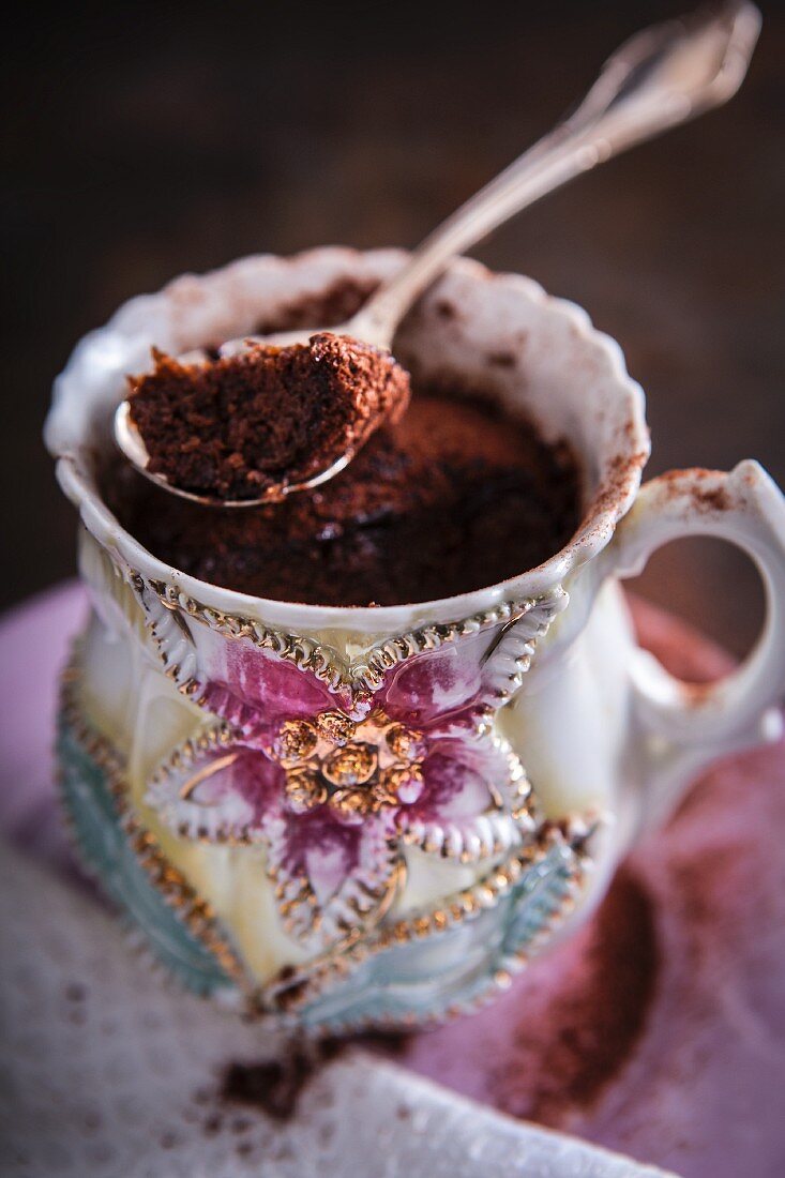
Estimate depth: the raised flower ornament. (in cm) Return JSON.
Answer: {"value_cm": 23.1}
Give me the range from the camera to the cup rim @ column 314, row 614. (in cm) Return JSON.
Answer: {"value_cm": 21.6}
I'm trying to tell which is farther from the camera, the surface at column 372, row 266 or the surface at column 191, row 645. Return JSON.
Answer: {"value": "surface at column 372, row 266"}
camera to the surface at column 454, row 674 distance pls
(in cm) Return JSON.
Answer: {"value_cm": 22.5}
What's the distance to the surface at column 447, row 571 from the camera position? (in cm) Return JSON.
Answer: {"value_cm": 25.0}
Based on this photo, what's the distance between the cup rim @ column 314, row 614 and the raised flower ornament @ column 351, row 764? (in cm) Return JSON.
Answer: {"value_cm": 2.5}
